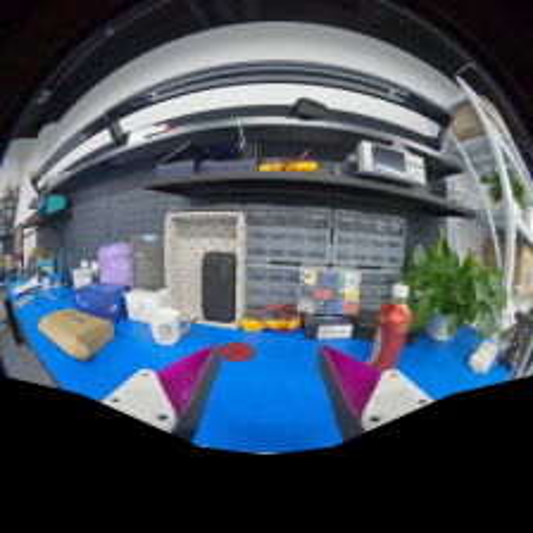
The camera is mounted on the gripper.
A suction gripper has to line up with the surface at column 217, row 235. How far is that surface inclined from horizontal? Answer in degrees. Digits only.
89

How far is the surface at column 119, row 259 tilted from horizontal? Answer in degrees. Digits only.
85

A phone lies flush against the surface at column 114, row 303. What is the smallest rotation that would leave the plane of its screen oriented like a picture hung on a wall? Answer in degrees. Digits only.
2

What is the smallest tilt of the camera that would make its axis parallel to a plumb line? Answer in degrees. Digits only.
81

